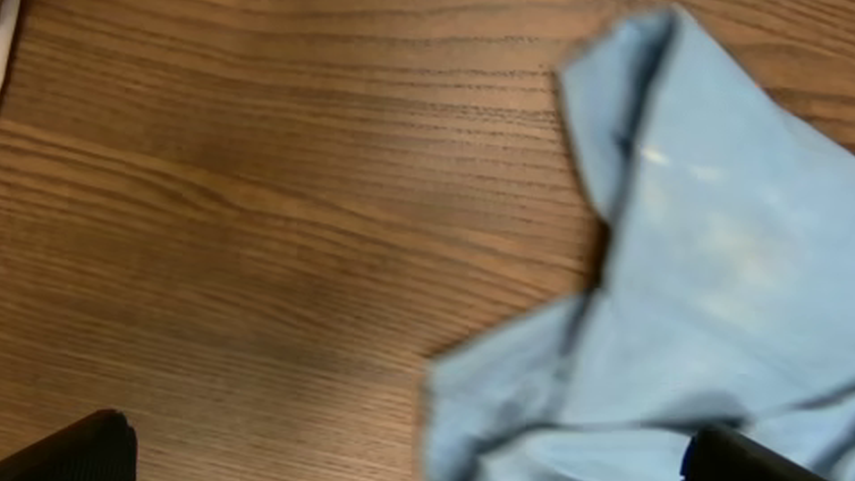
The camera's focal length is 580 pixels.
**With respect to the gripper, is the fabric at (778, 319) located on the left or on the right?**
From what I can see, right.

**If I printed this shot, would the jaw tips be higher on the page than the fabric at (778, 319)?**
No.

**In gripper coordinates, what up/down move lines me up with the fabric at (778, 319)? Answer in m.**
The gripper should go 0.078 m down.

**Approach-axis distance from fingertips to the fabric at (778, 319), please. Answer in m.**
That'd be 0.153 m.

